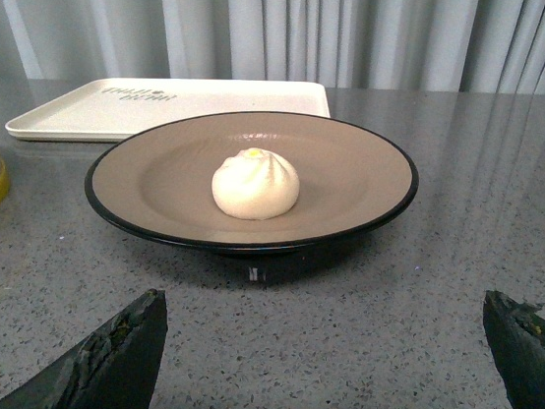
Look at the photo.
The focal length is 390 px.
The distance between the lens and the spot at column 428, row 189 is thirty-four centimetres.
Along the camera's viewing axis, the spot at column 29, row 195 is thirty-four centimetres out.
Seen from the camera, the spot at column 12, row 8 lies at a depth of sixty-seven centimetres.
